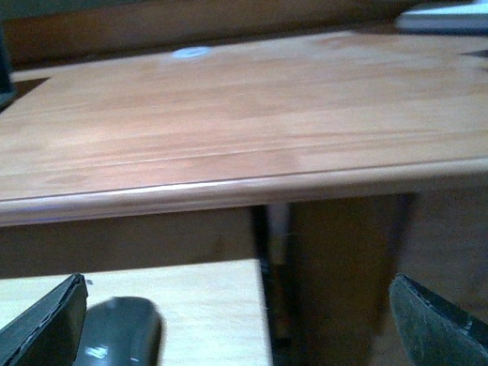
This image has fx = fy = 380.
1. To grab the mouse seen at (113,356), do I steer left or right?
Left
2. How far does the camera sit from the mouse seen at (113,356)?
Approximately 21.7 centimeters
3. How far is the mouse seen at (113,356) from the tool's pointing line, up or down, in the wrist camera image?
11.5 centimeters down
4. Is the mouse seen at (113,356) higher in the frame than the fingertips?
No
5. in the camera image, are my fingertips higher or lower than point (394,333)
Higher
